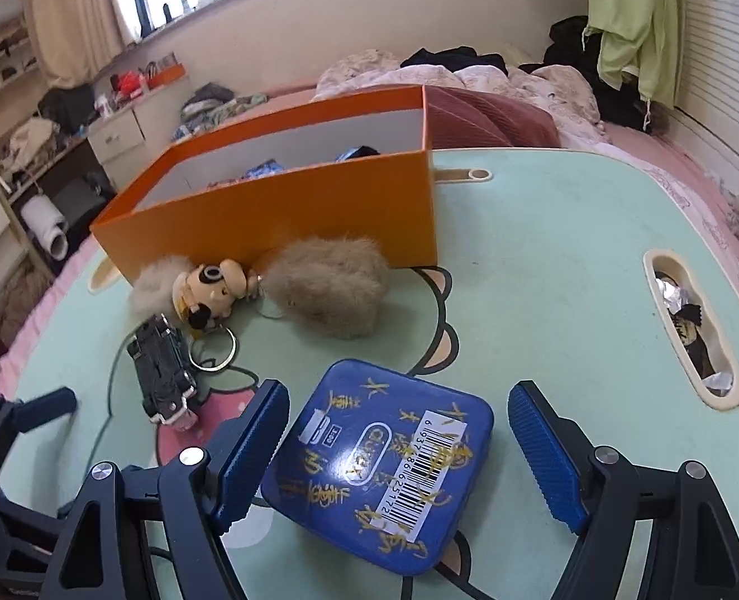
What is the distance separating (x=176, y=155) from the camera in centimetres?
27.1

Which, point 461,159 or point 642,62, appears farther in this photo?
point 642,62

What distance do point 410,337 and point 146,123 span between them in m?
1.529

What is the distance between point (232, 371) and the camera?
162mm

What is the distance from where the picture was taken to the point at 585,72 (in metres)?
0.709

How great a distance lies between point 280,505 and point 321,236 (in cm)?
12.6

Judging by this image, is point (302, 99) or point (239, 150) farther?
point (302, 99)

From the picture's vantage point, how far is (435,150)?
279mm

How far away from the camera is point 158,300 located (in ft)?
0.581

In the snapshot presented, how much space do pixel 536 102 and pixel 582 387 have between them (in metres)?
0.576

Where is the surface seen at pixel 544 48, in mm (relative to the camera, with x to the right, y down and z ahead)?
(655, -981, 943)

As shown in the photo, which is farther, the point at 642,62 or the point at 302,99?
the point at 302,99

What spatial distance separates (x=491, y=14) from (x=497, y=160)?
3.954 feet

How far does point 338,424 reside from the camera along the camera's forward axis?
101mm

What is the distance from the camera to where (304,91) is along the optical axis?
1244 mm

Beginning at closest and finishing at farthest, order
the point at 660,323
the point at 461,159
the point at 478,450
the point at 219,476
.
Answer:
the point at 219,476 → the point at 478,450 → the point at 660,323 → the point at 461,159

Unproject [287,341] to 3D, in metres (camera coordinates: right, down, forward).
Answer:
(-0.041, 0.021, 0.168)

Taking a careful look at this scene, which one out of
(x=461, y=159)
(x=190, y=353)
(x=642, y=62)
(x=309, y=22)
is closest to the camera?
(x=190, y=353)

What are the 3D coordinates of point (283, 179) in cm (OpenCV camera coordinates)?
(-4.0, -5.5, 14.8)

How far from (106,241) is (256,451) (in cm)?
21.0

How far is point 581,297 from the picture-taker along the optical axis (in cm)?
14.8

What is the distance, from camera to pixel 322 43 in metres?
1.110

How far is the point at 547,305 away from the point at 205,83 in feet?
5.686
